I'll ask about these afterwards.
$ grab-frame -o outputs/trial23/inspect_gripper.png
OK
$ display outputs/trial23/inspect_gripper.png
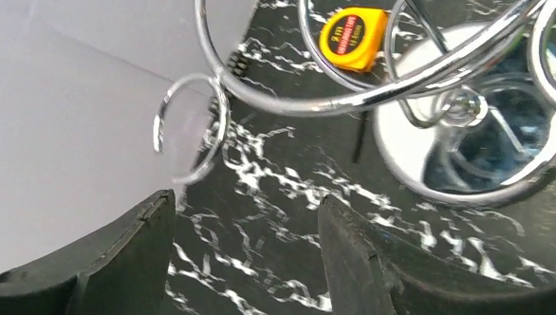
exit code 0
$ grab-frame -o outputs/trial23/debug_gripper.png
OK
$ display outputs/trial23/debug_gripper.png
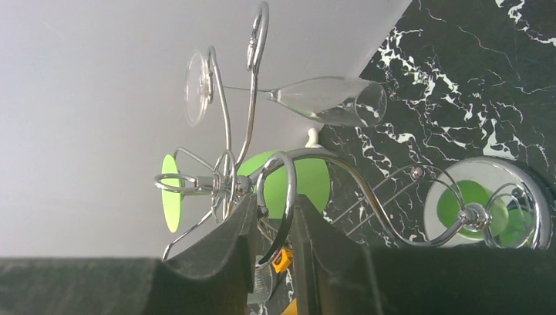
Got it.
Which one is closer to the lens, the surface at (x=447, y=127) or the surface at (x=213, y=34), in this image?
the surface at (x=447, y=127)
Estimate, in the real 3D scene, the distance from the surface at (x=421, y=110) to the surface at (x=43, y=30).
553 millimeters
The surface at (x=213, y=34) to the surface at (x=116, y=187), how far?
383 millimeters
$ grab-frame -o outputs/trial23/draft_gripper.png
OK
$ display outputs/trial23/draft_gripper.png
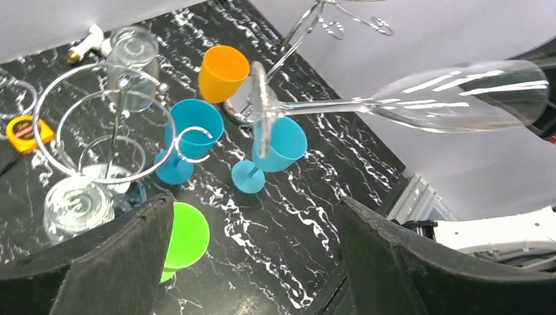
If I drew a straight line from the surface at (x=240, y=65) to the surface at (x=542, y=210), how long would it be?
574 millimeters
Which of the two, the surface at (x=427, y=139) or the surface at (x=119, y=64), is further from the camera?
the surface at (x=427, y=139)
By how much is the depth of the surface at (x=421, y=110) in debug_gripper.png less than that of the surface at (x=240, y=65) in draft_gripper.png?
117 millimeters
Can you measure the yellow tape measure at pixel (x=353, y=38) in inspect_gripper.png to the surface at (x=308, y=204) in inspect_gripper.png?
162 millimeters
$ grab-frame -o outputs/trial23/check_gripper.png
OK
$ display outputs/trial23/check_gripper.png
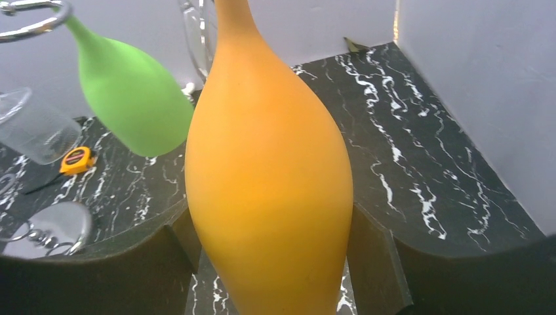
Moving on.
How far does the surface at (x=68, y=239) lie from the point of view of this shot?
438 millimeters
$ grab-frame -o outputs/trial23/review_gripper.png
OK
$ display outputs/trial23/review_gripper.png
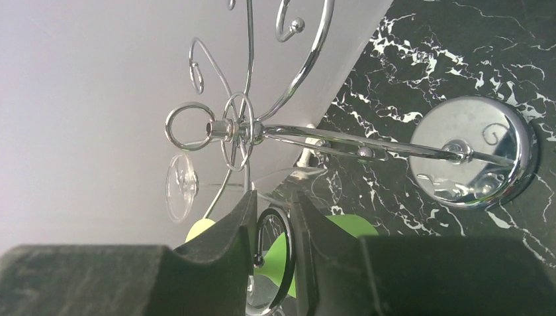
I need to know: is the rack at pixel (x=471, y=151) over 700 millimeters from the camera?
no
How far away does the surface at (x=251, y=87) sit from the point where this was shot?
537 millimeters
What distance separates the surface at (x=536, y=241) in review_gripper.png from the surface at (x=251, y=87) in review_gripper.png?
460 millimeters
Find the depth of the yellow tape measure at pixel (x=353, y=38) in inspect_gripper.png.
384 millimeters
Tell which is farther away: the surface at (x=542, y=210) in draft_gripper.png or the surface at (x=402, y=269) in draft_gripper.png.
the surface at (x=542, y=210) in draft_gripper.png
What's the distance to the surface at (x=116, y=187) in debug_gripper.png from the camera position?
693 millimeters
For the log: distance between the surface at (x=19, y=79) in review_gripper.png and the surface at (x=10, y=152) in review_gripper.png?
135 millimeters
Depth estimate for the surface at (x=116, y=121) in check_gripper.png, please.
244 millimeters
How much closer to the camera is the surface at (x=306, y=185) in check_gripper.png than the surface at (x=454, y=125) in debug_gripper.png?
356 millimeters
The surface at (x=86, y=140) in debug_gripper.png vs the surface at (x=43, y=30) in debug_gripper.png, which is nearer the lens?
the surface at (x=43, y=30) in debug_gripper.png
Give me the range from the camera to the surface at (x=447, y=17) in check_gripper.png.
420 millimeters
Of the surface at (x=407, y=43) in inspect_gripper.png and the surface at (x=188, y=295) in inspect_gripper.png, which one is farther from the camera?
the surface at (x=188, y=295) in inspect_gripper.png
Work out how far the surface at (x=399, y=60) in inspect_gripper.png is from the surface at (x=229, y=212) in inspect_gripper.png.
239 millimeters
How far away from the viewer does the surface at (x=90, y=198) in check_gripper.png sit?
510 millimeters
